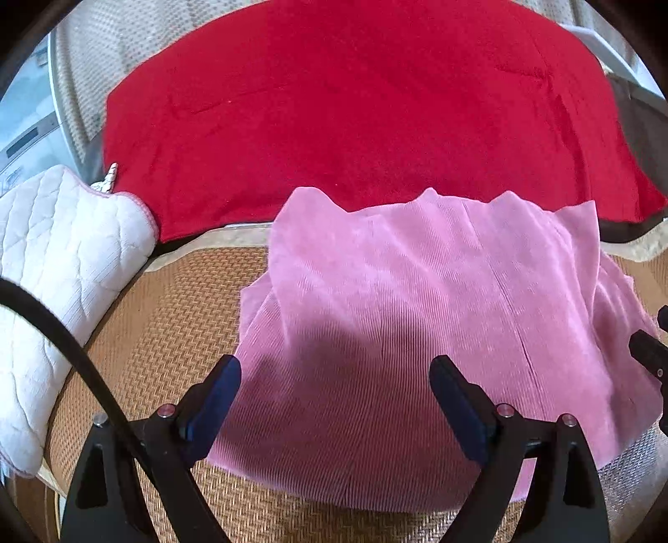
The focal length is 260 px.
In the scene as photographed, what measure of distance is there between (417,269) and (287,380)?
0.388 feet

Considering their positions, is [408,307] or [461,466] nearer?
[461,466]

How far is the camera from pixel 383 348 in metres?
0.142

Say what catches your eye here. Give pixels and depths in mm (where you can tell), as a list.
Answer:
- black cable [71,347]
- woven mat [175,318]: 238 mm

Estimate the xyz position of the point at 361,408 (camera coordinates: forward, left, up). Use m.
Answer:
(0.122, -0.016, -0.064)

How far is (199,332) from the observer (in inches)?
8.58

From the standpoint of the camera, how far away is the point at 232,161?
347 mm

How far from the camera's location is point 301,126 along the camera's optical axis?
321 millimetres

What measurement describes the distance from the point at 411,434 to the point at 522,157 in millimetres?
416

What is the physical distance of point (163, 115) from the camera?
33.7 cm

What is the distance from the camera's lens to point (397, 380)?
0.128 metres

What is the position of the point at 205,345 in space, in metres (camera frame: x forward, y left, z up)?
(0.207, 0.115, -0.054)

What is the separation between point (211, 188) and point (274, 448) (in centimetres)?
38.5

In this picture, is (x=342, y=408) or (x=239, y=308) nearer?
(x=342, y=408)

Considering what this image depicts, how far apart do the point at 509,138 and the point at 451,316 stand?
34.4cm

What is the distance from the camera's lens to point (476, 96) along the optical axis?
26.7 cm

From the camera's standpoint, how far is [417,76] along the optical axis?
0.275m
